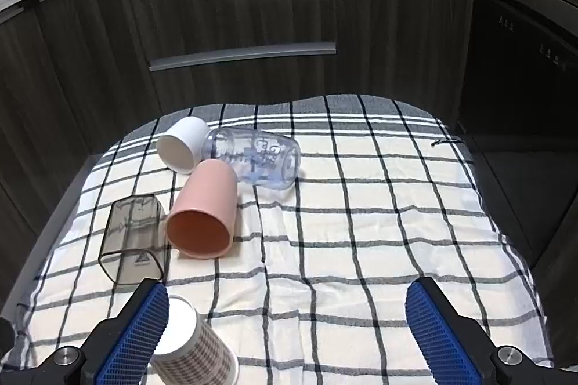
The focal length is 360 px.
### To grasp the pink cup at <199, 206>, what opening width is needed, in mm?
66

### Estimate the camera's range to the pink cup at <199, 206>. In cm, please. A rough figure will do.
35

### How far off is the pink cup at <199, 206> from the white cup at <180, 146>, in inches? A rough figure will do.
6

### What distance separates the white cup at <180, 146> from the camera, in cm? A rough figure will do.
48

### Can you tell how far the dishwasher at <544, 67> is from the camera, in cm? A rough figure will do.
55

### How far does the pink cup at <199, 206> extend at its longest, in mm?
117

